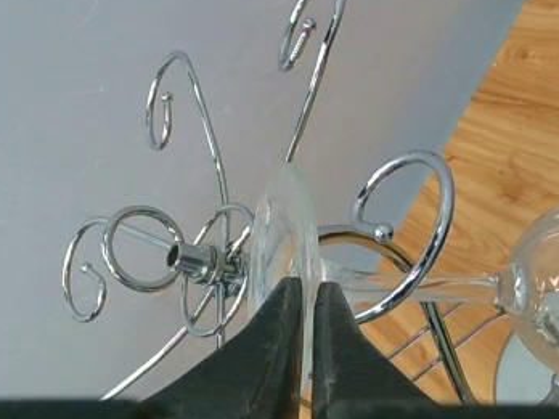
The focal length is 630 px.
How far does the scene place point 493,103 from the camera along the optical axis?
0.605 m

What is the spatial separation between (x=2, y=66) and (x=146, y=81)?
0.109 meters

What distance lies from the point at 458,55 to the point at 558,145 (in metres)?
0.186

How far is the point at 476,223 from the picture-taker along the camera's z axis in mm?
569

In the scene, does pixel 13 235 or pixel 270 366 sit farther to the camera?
pixel 13 235

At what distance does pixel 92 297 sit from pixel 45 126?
164mm

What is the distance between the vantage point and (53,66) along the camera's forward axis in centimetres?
50.4

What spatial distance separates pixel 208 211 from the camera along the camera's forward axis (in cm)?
60.5

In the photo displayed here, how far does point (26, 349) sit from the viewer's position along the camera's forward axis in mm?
576

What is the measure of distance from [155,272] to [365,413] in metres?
0.586

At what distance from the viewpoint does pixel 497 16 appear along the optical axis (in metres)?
0.671

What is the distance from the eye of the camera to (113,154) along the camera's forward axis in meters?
0.548

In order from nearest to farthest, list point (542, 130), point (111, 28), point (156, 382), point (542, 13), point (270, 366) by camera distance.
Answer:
point (270, 366), point (111, 28), point (542, 130), point (542, 13), point (156, 382)

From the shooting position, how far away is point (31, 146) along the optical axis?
1.699ft

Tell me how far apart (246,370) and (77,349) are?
54.9 cm

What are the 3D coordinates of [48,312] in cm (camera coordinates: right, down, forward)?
(-20.3, 9.1, 57.2)

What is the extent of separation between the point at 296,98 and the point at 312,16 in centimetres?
7.7

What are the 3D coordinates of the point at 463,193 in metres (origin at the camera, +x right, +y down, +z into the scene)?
(0.179, -0.016, 0.595)

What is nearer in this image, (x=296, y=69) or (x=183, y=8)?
(x=183, y=8)

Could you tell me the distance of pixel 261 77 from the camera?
0.581 m

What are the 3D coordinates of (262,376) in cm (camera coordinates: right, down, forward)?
(-0.2, 2.4, 8.9)

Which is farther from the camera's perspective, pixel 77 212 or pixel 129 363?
pixel 129 363

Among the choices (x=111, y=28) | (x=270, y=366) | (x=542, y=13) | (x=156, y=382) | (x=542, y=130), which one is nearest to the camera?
(x=270, y=366)
